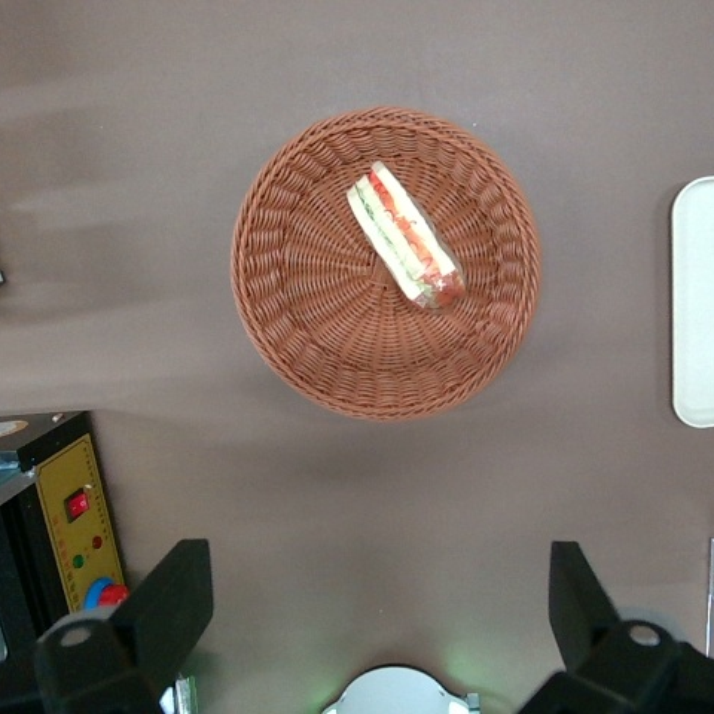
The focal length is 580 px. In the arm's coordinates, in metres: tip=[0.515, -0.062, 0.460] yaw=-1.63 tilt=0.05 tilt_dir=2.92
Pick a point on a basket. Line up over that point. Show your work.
Basket: pixel (386, 261)
Going straight down, the gripper lands at: (416, 322)
Offset right in the image ≈ -0.023 m
Offset up in the image ≈ 0.068 m
Image right, in the arm's axes = (cos(yaw), sin(yaw)) = (cos(-1.63), sin(-1.63)) = (-0.059, -0.998)
Image up, in the arm's axes = (-sin(yaw), cos(yaw)) = (0.998, -0.059)
Move = offset right · image right + offset up · image up = -0.023 · (-0.059, -0.998) + 0.068 · (0.998, -0.059) = (0.069, 0.019) m
Goal = tip + move = (0.515, -0.062) + (0.069, 0.019) = (0.584, -0.043) m
Distance to move = √(0.069² + 0.019²) = 0.072 m
Lined up before moving (within 0.02 m)? 0.072 ≥ 0.02, so no
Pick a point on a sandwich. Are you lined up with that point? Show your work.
Sandwich: pixel (405, 235)
Going straight down, the gripper lands at: (416, 322)
Offset right in the image ≈ -0.006 m
Offset up in the image ≈ 0.089 m
Image right, in the arm's axes = (cos(yaw), sin(yaw)) = (cos(-1.63), sin(-1.63)) = (-0.059, -0.998)
Image up, in the arm's axes = (-sin(yaw), cos(yaw)) = (0.998, -0.059)
Move = offset right · image right + offset up · image up = -0.006 · (-0.059, -0.998) + 0.089 · (0.998, -0.059) = (0.089, 0.001) m
Goal = tip + move = (0.515, -0.062) + (0.089, 0.001) = (0.604, -0.061) m
Distance to move = √(0.089² + 0.001²) = 0.089 m
Lined up (within 0.02 m)? 0.089 ≥ 0.02, so no
